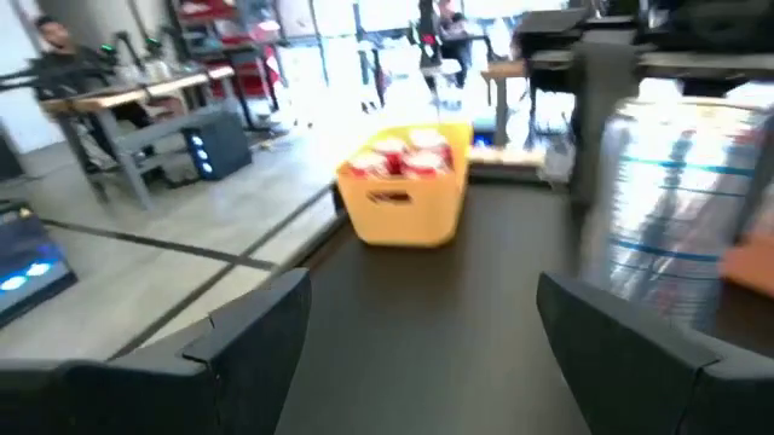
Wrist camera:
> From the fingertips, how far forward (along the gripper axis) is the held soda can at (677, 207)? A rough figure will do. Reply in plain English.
The approach-axis offset between the TCP and the held soda can at (677, 207) is 57 mm.
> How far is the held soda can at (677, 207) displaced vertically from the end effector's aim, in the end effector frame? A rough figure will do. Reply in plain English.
From the hand camera's perspective, the held soda can at (677, 207) is offset from the gripper centerline by 6 mm up.
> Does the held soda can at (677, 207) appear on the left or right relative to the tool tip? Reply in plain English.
The lateral correction needed for the held soda can at (677, 207) is to the right.
